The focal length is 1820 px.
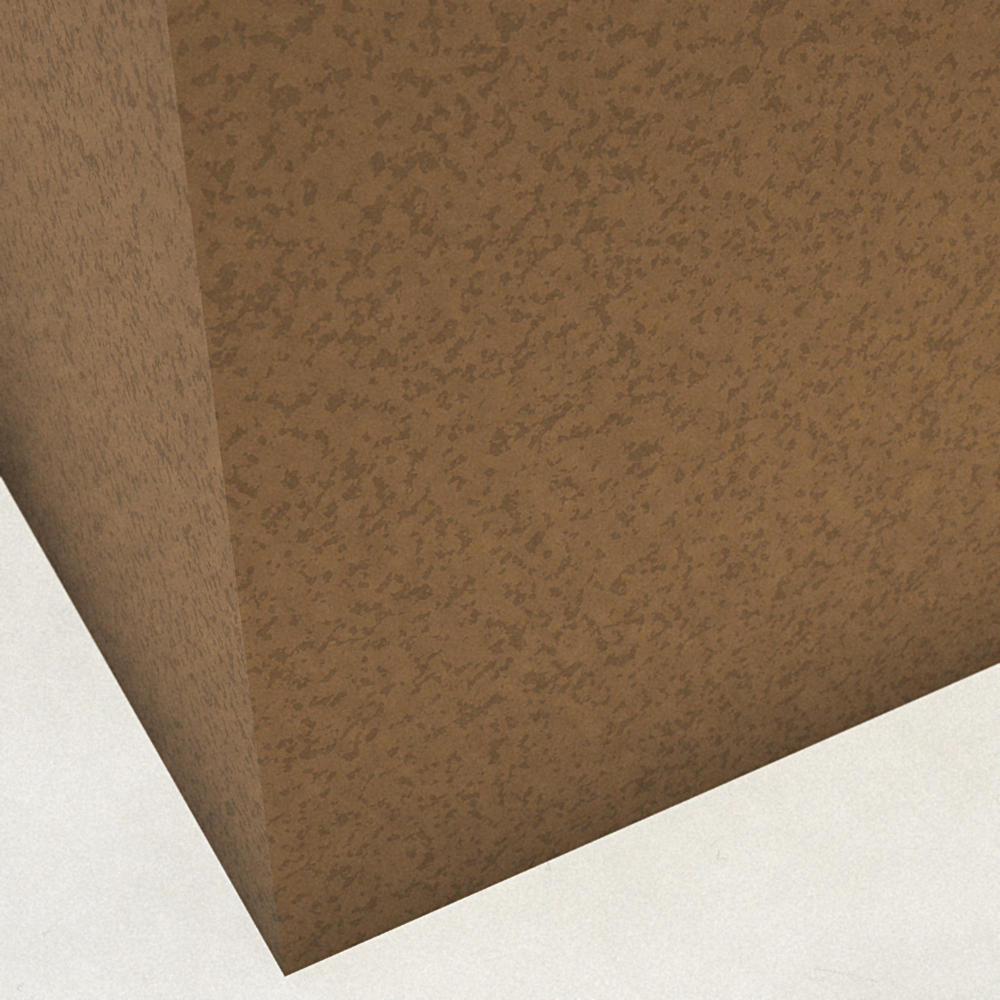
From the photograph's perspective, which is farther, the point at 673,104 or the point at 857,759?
the point at 857,759

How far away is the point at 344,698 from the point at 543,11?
118mm

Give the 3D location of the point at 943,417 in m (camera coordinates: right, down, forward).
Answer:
(0.084, -0.016, 0.343)

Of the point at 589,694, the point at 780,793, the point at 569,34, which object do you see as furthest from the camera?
the point at 780,793

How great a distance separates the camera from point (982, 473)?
35.9 centimetres

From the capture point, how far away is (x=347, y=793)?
317mm

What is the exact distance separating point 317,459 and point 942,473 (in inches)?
5.47

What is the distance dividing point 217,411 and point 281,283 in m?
0.021

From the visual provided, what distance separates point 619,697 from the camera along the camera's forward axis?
340mm

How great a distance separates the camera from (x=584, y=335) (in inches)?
11.23

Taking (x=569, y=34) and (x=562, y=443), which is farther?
(x=562, y=443)

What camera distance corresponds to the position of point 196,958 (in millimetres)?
339

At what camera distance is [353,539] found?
11.20 inches

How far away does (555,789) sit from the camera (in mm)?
346

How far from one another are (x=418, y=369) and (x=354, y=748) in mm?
74

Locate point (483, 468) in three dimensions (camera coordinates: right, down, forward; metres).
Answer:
(-0.003, -0.005, 0.290)

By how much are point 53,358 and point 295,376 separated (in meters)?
0.106

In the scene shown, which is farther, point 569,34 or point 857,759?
point 857,759

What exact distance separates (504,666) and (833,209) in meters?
0.096

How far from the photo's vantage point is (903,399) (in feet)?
1.096

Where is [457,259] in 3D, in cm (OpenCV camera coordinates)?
(-0.6, -3.5, 26.4)

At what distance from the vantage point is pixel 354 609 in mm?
293

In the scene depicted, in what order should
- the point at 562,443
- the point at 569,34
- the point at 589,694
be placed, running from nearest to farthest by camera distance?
1. the point at 569,34
2. the point at 562,443
3. the point at 589,694
